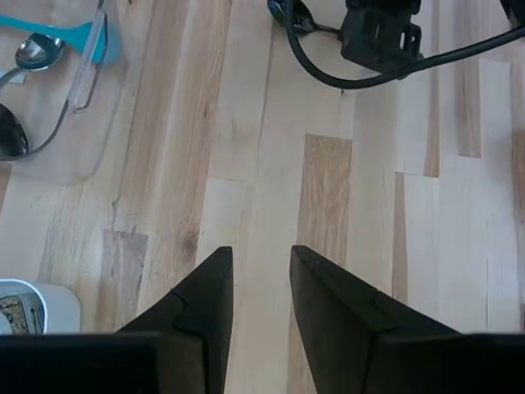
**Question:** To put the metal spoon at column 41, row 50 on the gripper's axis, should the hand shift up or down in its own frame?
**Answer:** Up

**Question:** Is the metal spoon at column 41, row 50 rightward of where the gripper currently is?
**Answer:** No

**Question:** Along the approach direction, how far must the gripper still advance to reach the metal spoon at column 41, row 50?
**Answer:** 247 mm

